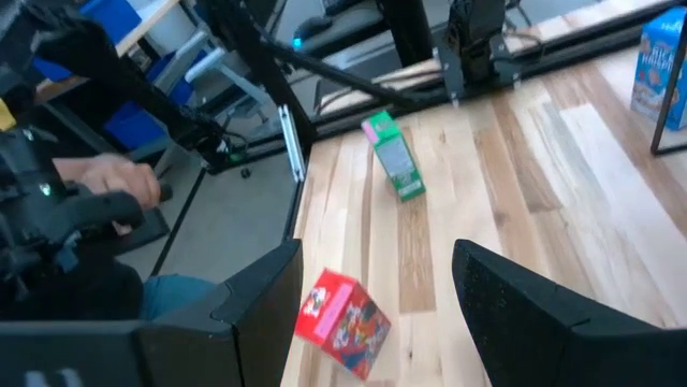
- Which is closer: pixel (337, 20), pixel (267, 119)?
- pixel (337, 20)
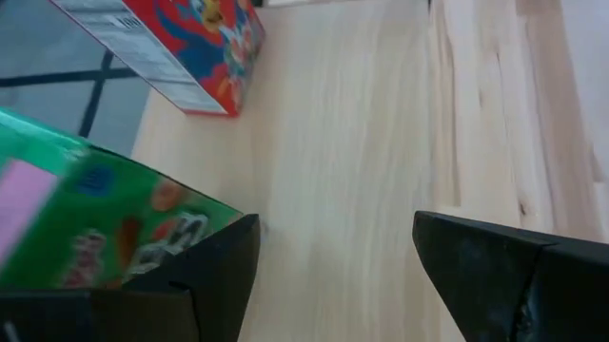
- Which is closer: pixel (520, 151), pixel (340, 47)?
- pixel (340, 47)
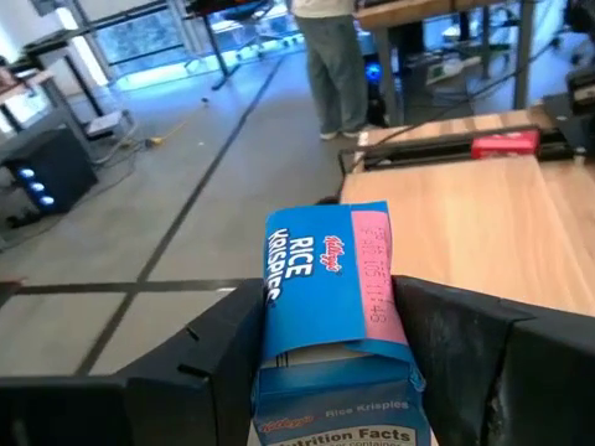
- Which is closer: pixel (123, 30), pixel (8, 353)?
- pixel (8, 353)
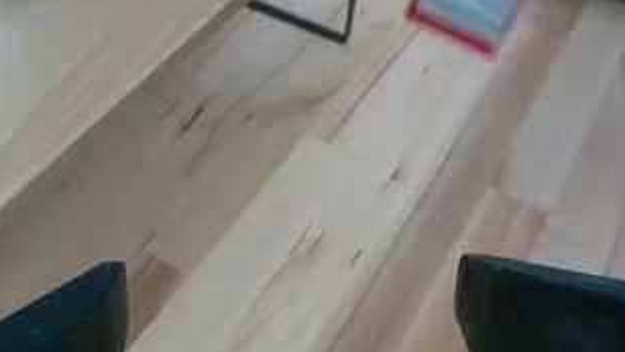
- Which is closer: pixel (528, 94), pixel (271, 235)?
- pixel (271, 235)
